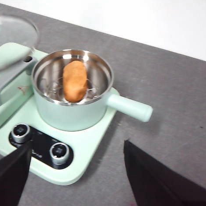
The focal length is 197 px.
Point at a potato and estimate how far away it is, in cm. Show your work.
Position in the image: (75, 80)
Edges: (62, 82), (87, 81)
Span in the image = sqrt((87 - 62)**2 + (82 - 81)**2) = 25 px
Real span ~ 4.8 cm
Depth = focal length * real span / span in the image = 197 * 4.8 / 25 = 37.8 cm
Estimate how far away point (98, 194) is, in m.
0.367
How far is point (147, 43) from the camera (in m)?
0.713
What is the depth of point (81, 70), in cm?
38.8
